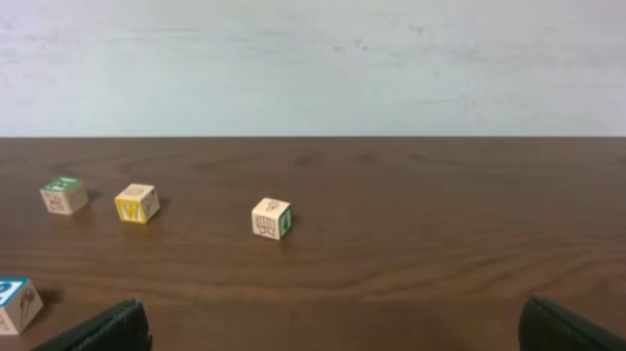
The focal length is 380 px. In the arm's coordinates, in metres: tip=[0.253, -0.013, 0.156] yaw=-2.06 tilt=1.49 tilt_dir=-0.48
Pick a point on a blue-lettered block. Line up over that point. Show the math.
Blue-lettered block: pixel (5, 305)
Going straight down, the gripper lands: below the image
Offset right in the image ≈ -0.234 m
Offset up in the image ≈ 0.127 m
Image right, in the arm's axes = (cos(yaw), sin(yaw)) = (cos(-2.06), sin(-2.06)) = (-0.470, -0.883)
Image up, in the arm's axes = (-sin(yaw), cos(yaw)) = (0.883, -0.470)
Move = offset right × image right + offset up × image up = -0.234 × (-0.470, -0.883) + 0.127 × (0.883, -0.470) = (0.222, 0.147) m
Goal = tip + move = (0.253, -0.013) + (0.222, 0.147) = (0.475, 0.134) m
Length of the move = √(0.222² + 0.147²) = 0.266 m
Already lined up (within 0.02 m)? 0.266 ≥ 0.02, so no
